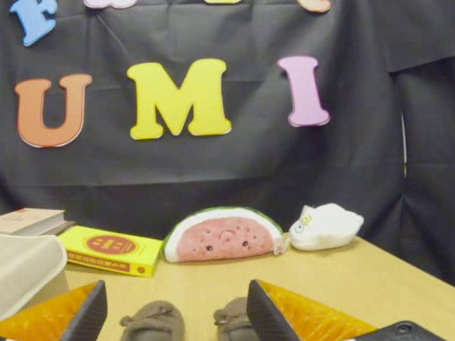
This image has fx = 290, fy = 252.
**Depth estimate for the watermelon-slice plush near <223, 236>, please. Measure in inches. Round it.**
around 26 in

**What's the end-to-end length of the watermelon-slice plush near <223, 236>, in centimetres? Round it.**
around 28 cm

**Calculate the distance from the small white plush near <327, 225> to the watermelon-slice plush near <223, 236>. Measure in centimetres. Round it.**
around 26 cm

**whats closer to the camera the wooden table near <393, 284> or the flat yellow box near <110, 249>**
the wooden table

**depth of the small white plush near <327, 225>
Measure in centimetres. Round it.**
around 64 cm

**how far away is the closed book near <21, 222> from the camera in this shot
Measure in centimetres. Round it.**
around 67 cm

